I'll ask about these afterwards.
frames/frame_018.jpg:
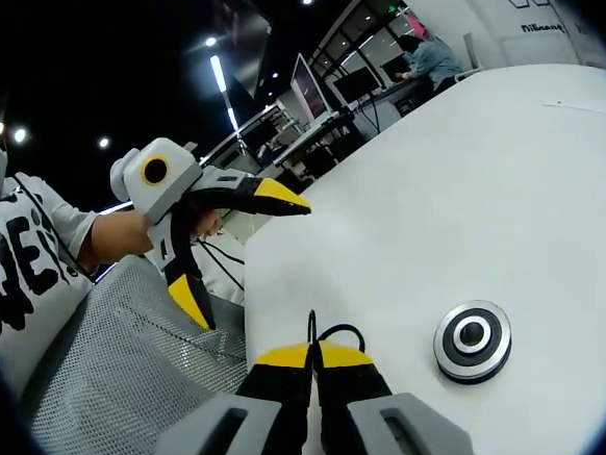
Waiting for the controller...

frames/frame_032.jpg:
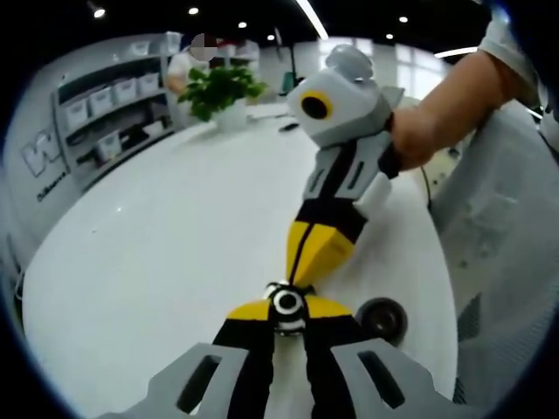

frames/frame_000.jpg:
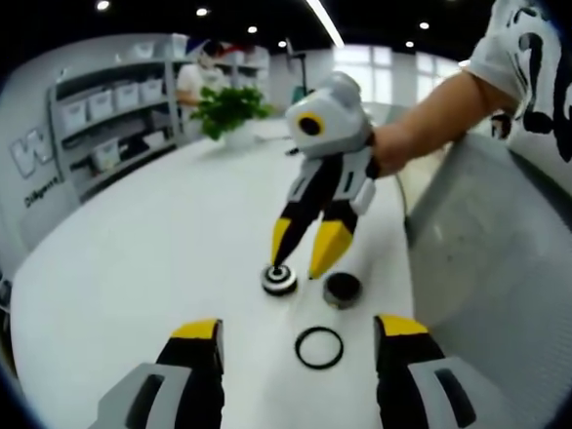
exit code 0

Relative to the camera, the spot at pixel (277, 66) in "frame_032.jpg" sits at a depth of 355.8 cm.
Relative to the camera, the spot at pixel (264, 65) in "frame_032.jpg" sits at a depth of 360.5 cm.
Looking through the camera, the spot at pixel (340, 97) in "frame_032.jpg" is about 11.1 cm away.
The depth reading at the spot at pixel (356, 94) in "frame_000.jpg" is 16.9 cm.
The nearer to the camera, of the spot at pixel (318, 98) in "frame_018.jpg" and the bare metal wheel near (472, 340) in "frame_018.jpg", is the bare metal wheel near (472, 340) in "frame_018.jpg".
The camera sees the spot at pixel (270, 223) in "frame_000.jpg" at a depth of 34.9 cm.
